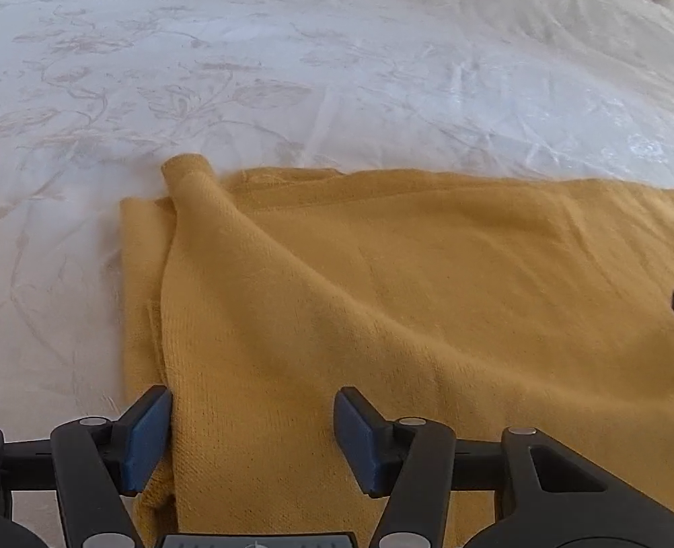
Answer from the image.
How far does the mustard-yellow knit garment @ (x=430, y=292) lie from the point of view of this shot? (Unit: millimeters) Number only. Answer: 210
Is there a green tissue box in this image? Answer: nope
